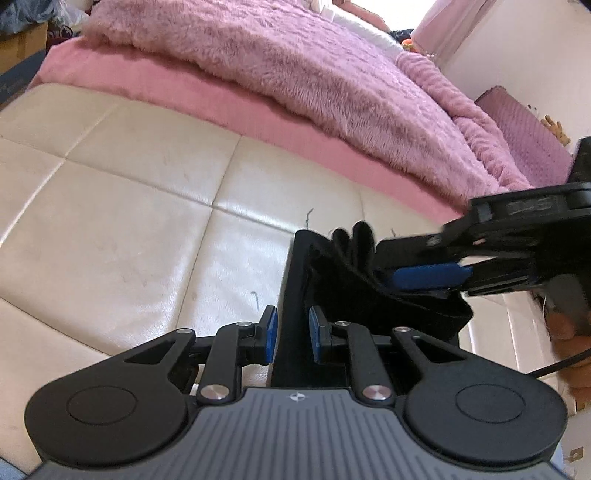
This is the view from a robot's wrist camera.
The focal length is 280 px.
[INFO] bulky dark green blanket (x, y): no bulky dark green blanket visible
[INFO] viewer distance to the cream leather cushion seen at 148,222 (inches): 9.4
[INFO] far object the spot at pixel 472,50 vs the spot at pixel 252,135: spot at pixel 472,50
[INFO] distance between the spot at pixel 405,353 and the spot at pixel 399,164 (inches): 18.7
